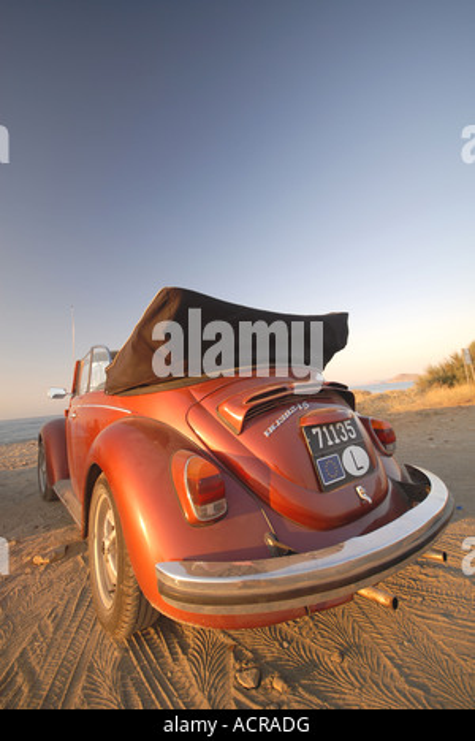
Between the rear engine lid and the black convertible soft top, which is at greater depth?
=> the black convertible soft top
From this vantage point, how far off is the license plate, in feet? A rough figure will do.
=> 6 feet
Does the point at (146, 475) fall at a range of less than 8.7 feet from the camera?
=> yep
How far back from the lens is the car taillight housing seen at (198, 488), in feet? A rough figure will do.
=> 5 feet
